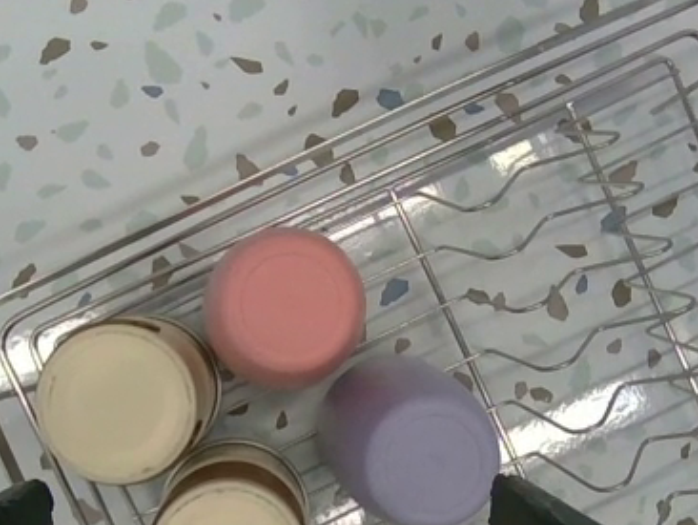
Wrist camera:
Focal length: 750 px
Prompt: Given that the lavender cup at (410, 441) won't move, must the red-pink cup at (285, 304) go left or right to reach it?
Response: right

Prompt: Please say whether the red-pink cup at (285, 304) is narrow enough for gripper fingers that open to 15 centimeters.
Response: yes

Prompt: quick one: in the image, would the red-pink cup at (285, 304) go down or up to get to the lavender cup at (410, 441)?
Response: down

